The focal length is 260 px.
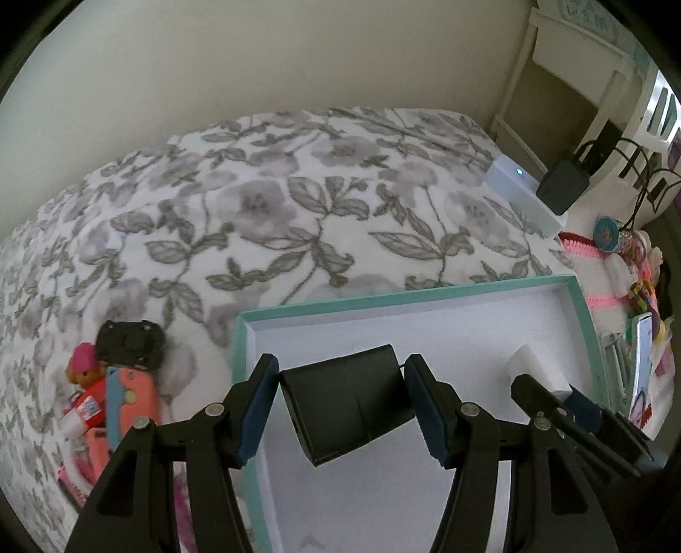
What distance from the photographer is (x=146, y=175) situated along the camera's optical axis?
0.252m

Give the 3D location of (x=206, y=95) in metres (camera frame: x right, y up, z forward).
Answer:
(-0.203, 0.302, 0.276)

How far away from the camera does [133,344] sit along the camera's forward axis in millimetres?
141

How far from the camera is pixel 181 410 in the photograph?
0.489 ft

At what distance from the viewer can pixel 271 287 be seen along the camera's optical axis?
19.2 centimetres

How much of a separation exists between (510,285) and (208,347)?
0.761 feet

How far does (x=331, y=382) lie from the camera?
0.097 m

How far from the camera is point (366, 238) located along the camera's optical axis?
21.4cm

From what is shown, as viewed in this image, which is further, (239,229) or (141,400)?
(239,229)

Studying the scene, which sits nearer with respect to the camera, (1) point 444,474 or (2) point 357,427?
(2) point 357,427

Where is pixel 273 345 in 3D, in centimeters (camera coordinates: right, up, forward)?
(-4.4, -3.5, 17.0)

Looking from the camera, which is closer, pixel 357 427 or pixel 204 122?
pixel 357 427

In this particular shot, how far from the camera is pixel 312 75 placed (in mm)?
294

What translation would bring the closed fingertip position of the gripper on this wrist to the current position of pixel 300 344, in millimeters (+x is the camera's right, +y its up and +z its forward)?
(-26, 0, 41)

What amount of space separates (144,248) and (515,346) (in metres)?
0.348

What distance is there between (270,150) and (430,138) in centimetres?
20.8

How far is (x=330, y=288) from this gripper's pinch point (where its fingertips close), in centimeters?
7.4

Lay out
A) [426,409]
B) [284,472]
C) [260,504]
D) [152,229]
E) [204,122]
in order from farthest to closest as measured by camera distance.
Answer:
[204,122], [152,229], [284,472], [260,504], [426,409]

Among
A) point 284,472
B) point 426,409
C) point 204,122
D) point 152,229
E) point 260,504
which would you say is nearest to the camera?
point 426,409

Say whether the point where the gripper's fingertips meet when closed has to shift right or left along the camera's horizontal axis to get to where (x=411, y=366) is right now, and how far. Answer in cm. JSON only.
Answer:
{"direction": "right", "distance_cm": 2.8}

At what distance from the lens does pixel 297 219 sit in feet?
0.722

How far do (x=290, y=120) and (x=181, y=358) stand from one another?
0.314 meters

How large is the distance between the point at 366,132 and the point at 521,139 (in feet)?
1.009

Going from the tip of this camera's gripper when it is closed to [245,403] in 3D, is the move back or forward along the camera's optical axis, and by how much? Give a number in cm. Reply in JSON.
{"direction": "back", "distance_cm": 5.5}

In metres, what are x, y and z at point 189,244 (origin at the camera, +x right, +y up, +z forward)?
(-0.135, 0.043, 0.205)

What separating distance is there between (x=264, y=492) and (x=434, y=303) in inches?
6.82

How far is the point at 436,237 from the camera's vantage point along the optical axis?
21.9cm
